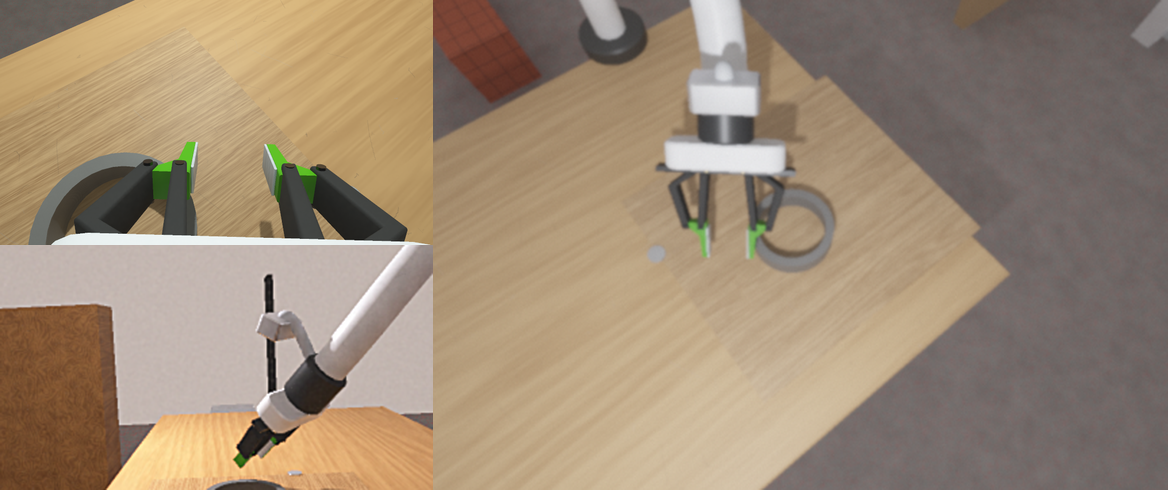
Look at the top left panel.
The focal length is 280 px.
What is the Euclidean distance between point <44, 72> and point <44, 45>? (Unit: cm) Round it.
approx 3 cm

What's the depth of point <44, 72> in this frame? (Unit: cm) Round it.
Maybe 24 cm.

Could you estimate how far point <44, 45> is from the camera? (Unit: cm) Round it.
I'd say 25 cm.

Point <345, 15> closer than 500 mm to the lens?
yes

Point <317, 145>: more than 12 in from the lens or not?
no

